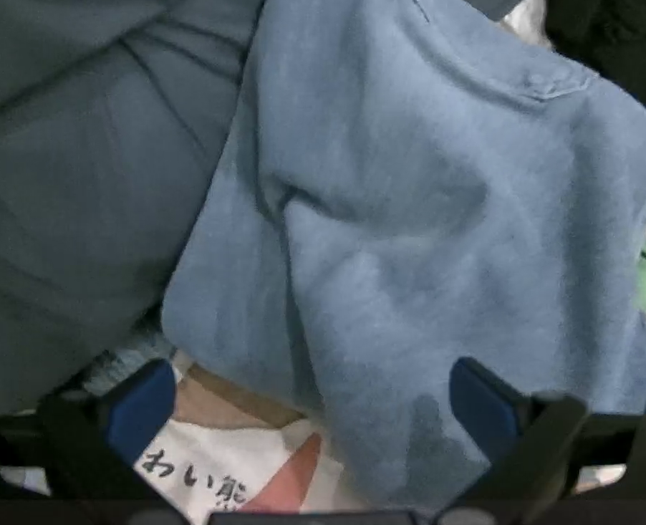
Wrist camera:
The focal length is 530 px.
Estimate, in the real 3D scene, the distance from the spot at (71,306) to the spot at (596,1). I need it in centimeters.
About 49.7 centimeters, straight-line.
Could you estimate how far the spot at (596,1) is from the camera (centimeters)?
I'd say 39.2 centimeters.
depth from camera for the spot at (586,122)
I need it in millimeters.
Around 264 millimeters.
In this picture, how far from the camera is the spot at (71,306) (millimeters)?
I'd say 323 millimeters.
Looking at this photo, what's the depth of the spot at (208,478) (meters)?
Approximately 0.328 meters.
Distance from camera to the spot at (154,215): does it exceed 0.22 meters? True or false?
true
